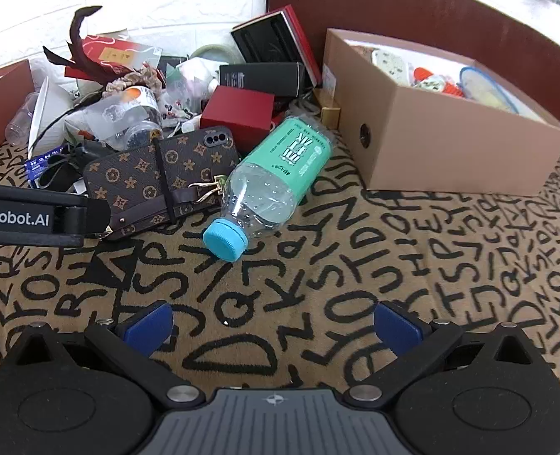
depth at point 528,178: 30 centimeters
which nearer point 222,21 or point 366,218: point 366,218
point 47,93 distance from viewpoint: 28 centimeters
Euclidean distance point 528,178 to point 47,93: 62 centimeters
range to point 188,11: 40 centimeters
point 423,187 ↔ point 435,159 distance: 4 centimeters
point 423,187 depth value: 30 centimeters
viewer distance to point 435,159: 28 centimeters
